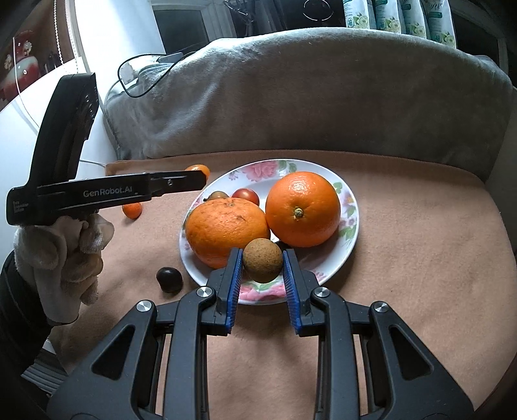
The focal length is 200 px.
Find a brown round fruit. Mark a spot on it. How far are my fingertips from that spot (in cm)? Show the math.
Where the fingertips would meet: pixel (262, 259), depth ≈ 12.9 cm
Brown round fruit: pixel (262, 261), depth ≈ 11.1 cm
Forward = object depth − fingertip depth = 11.1 − 12.9 = -1.8 cm
Right of the fingertips ≈ 0.0 cm
Down from the fingertips ≈ -0.4 cm
Total distance = √(forward² + right² + down²) = √((-1.8)² + 0.0² + (-0.4)²) = 1.8 cm
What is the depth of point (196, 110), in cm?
26.9
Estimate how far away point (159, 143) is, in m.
0.33
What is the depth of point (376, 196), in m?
0.20
